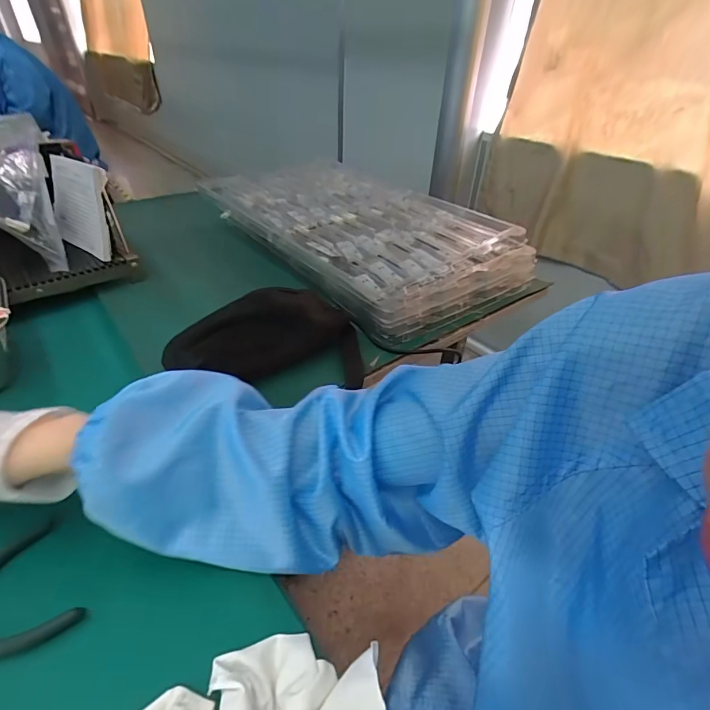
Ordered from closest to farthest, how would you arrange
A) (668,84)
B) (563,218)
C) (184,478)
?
(184,478)
(668,84)
(563,218)

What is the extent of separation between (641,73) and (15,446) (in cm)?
147.2

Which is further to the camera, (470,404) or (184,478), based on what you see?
(184,478)

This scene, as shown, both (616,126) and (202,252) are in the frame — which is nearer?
(202,252)

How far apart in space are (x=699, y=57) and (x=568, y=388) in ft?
4.055

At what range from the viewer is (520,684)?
0.252 meters

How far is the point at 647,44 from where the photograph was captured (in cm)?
103.8

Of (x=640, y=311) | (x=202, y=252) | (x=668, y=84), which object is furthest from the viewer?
(x=668, y=84)

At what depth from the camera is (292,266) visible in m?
0.668

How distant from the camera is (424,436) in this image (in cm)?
30.1

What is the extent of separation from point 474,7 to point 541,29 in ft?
1.003

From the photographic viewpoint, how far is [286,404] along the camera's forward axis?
0.450 meters

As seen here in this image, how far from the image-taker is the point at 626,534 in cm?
20.9

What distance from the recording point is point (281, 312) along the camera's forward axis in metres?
0.467

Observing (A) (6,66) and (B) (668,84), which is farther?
(A) (6,66)

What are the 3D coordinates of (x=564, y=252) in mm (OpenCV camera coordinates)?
(715, -351, 1382)

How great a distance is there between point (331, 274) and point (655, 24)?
115.9 cm

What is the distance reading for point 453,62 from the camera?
1.589 meters

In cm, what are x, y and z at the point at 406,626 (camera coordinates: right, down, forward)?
(12.2, 64.4, 96.1)

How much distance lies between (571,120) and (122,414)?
1.453 meters

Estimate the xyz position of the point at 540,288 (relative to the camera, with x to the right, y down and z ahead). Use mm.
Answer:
(308, -110, 672)

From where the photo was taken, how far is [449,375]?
1.022 feet

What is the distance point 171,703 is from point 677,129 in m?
1.435
